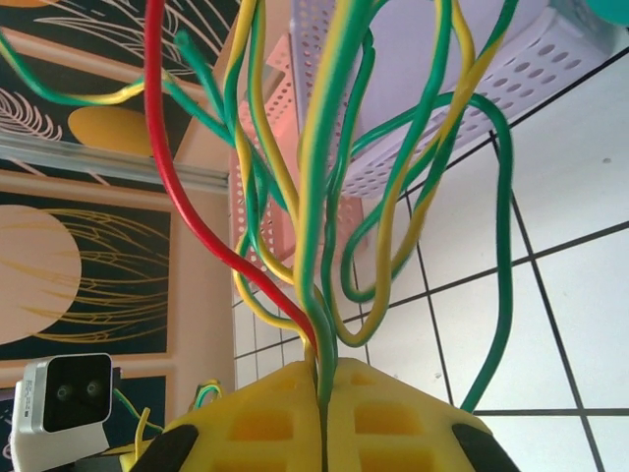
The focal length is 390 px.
the surface at (135, 51) camera depth: 593mm
farther one between the surface at (84, 47) and the surface at (275, 375): the surface at (84, 47)
camera-nearest of the surface at (282, 86) and the surface at (72, 215): the surface at (282, 86)
viewer distance to the surface at (603, 120): 239mm
